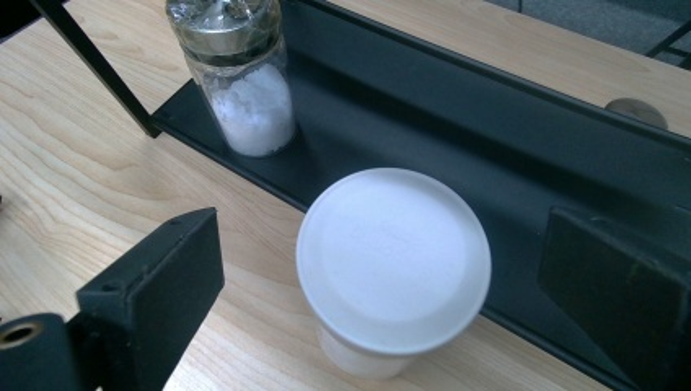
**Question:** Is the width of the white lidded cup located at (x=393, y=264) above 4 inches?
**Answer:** No

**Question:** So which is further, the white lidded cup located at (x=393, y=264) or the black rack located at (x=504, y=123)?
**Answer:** black rack

